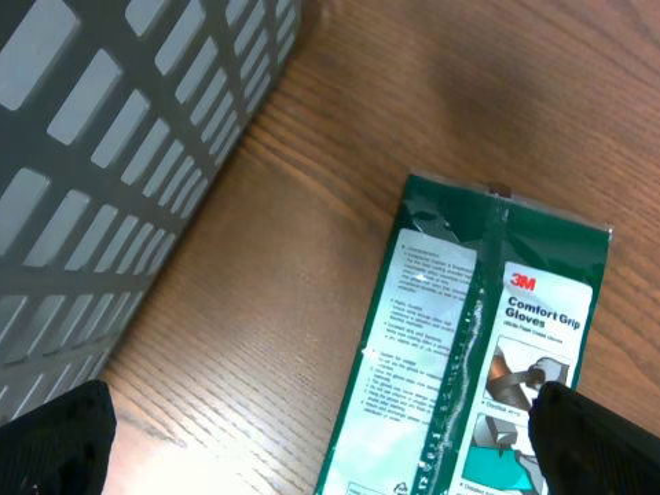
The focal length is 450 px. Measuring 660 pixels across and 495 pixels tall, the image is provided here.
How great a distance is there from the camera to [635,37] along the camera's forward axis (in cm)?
32.3

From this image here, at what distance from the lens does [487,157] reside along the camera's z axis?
0.308 meters

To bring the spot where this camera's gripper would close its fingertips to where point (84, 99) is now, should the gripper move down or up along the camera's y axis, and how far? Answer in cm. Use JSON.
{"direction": "up", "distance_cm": 7.3}

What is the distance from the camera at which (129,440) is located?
282mm

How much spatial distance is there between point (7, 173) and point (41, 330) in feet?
0.253

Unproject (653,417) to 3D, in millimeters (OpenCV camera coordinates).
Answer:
(205, 108, 285)

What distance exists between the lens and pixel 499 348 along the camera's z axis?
27.3 cm

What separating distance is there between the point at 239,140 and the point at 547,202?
0.215 m

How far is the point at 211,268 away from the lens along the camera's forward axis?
297mm

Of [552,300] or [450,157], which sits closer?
[552,300]

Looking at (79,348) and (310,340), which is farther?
(310,340)

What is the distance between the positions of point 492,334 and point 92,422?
0.239 meters

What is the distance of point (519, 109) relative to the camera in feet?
1.030

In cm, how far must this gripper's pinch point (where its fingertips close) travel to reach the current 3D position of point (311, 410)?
20.2

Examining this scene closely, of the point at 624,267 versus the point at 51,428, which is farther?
the point at 624,267

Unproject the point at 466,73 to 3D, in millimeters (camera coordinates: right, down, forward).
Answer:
(97, -123, 317)

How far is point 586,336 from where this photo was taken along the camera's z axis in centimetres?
28.4

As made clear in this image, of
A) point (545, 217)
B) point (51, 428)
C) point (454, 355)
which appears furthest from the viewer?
point (545, 217)

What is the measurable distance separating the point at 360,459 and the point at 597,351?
0.167 metres

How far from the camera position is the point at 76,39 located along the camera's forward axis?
4.04 inches

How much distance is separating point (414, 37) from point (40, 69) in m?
0.279

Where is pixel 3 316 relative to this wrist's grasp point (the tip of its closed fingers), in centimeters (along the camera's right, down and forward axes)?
(-9.6, -1.3, 3.6)

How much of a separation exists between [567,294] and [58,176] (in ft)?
0.926

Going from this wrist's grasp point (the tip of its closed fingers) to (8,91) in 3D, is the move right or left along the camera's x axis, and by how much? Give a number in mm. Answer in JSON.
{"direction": "left", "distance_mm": 65}

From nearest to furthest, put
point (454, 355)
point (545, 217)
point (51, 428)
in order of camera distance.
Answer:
point (51, 428) → point (454, 355) → point (545, 217)

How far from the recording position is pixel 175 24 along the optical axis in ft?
0.444

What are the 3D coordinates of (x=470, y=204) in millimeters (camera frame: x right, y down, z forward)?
(93, -29, 298)
